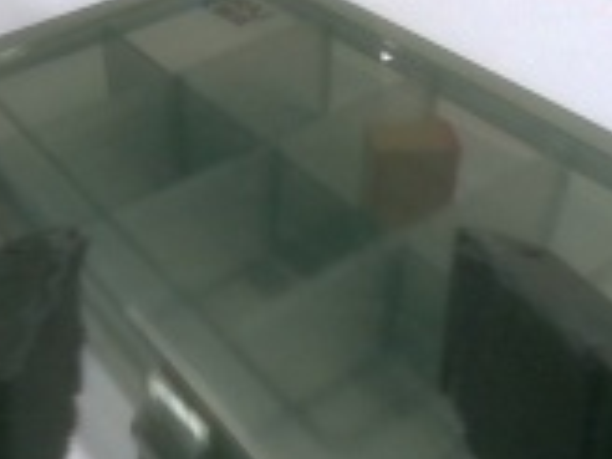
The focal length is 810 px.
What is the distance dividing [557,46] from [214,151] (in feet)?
0.58

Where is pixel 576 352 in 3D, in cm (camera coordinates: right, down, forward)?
(2.4, 1.1, 7.7)

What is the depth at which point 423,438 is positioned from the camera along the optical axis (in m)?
0.15

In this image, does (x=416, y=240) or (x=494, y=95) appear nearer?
(x=416, y=240)

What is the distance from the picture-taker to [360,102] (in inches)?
9.39

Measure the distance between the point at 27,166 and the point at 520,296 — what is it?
0.18 meters

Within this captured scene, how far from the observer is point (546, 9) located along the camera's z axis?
37.9 centimetres

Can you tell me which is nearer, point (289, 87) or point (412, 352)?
point (412, 352)

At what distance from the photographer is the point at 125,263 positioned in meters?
0.18

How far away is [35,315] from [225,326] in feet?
0.30

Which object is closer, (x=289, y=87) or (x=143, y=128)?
(x=143, y=128)

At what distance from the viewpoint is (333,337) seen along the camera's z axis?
19.6 centimetres

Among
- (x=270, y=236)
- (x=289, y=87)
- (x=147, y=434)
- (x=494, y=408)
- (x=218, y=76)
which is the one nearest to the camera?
(x=494, y=408)

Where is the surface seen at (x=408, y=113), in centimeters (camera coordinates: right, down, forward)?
(2.9, -3.4, 24.9)

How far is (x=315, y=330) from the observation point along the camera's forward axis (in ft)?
0.62

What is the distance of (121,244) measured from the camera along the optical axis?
7.36 inches

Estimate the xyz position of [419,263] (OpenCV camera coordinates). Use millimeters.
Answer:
(25, 8, 193)

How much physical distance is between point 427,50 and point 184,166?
0.281ft

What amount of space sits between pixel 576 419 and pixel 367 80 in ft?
0.71

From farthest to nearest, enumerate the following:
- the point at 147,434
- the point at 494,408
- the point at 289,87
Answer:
1. the point at 289,87
2. the point at 147,434
3. the point at 494,408

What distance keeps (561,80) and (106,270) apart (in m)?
0.22

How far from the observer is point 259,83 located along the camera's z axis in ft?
0.90

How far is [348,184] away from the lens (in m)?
0.24
